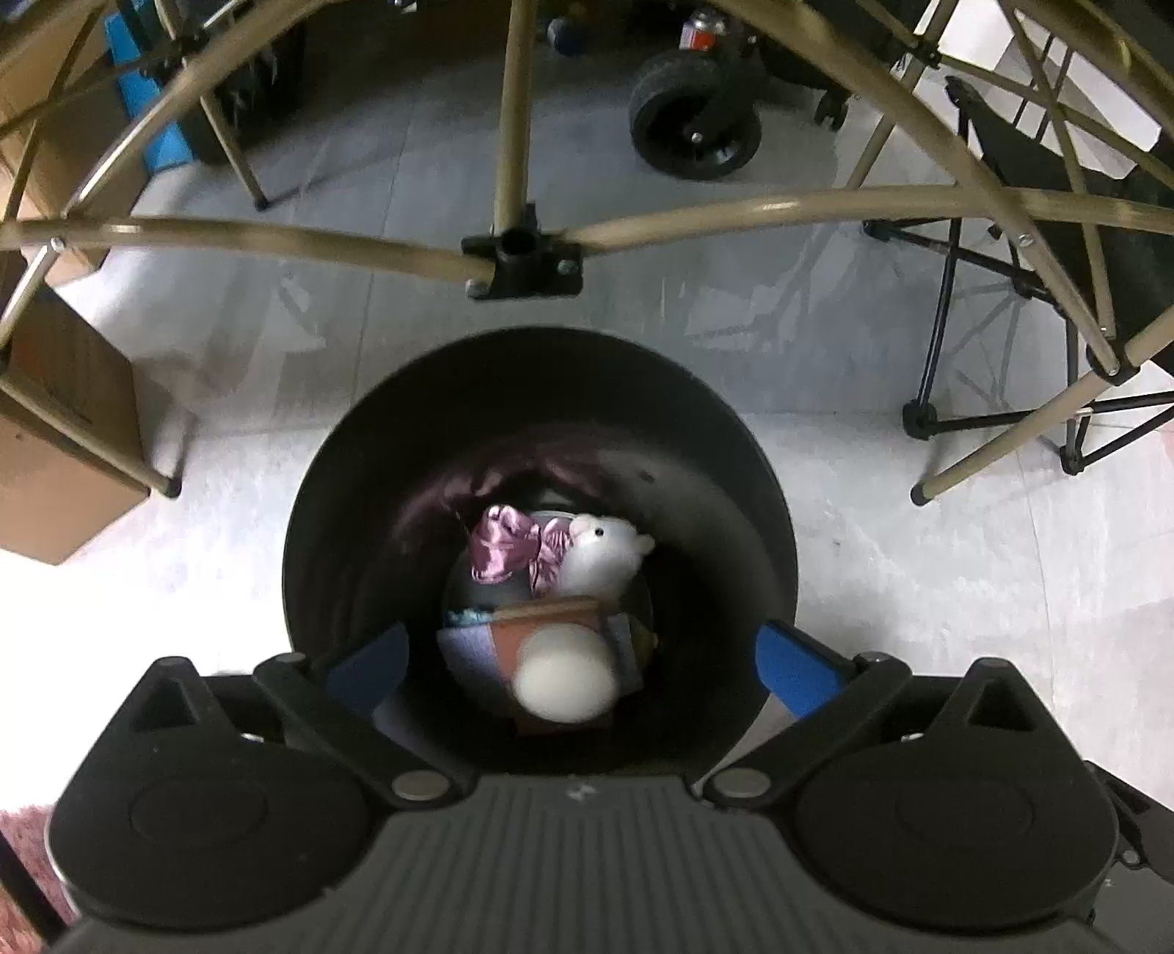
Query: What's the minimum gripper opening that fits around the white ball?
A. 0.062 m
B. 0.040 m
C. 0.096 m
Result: A.
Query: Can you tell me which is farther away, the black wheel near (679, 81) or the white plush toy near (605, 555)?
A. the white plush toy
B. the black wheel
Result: B.
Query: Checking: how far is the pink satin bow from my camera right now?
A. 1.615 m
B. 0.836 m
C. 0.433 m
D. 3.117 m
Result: C.
